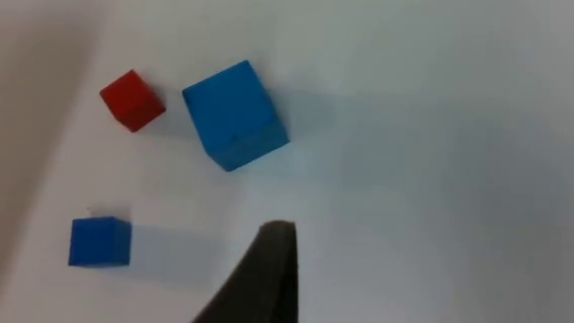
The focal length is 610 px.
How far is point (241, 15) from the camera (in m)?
0.486
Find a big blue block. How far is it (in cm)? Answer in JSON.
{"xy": [234, 114], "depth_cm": 39.9}
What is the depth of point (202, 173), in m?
0.437
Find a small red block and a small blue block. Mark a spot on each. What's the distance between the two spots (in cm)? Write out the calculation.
Small red block: pixel (132, 100), depth ≈ 43.6 cm
Small blue block: pixel (99, 241), depth ≈ 39.9 cm
Difference in the image plane ≈ 9.1 cm
Depth difference = 43.6 - 39.9 = 3.7 cm
Distance = √(difference in the image plane² + depth difference²) = √(9.1² + 3.7²) = 9.8 cm
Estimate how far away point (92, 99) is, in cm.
47.2
